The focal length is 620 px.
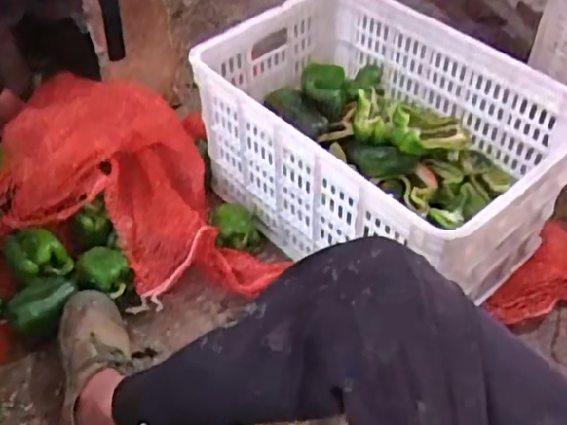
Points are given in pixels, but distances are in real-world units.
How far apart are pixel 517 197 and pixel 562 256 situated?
1.017 ft

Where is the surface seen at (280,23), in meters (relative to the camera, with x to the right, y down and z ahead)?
(-0.006, -0.318, 1.050)

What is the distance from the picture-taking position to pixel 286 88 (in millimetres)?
1133

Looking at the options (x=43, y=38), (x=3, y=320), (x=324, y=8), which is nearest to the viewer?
(x=3, y=320)

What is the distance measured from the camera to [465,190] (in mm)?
945

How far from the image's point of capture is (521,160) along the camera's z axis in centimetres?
96.9

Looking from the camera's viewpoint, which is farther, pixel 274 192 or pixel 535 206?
pixel 274 192

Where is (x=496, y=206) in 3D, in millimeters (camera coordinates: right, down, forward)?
(247, -7, 729)

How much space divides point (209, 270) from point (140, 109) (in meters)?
0.314

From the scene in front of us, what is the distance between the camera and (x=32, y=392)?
904 millimetres

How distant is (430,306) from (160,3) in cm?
82.3

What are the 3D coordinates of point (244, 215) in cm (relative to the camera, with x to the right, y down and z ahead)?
(-6.5, 0.5, 103.1)

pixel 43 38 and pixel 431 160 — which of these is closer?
pixel 431 160

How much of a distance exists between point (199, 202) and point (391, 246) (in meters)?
0.545

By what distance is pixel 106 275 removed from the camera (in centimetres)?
95.4

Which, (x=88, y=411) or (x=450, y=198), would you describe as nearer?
(x=88, y=411)

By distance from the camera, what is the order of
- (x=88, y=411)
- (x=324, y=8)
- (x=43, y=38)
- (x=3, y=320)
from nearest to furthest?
(x=88, y=411) < (x=3, y=320) < (x=324, y=8) < (x=43, y=38)

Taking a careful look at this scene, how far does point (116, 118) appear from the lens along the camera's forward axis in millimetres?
1062

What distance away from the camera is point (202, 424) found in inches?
31.63

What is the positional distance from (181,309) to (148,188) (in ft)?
0.691

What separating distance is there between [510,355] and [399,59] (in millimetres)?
638

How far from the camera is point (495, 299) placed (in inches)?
36.87

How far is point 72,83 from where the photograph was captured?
3.842 ft
